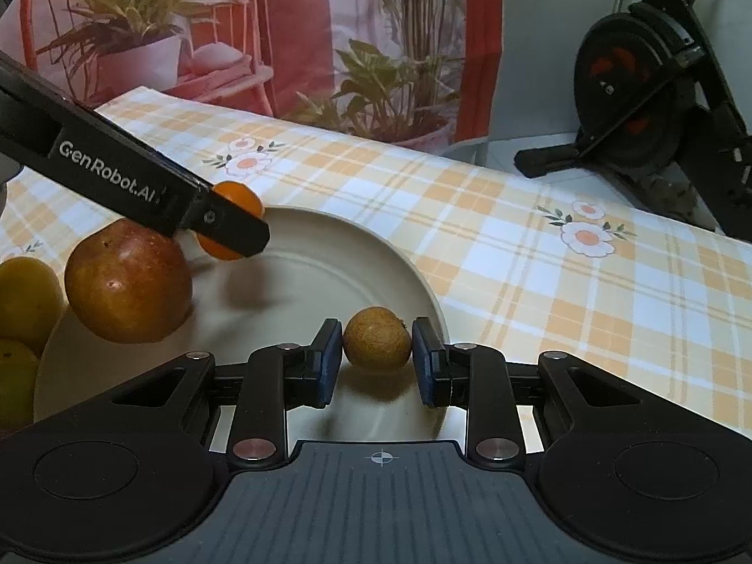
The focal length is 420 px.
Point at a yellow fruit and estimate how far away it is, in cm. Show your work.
Location: (375, 334)
Edges: (377, 306), (377, 370)
Span in pixels = 370 - 306 = 64 px
Actual span ~ 2.3 cm
Distance from the camera = focal length * actual span / span in pixels = 420 * 2.3 / 64 = 15.1 cm
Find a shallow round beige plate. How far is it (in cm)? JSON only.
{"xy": [320, 267], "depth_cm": 22.2}
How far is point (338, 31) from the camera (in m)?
0.675
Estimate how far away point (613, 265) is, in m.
0.229
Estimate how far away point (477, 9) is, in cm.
74.7
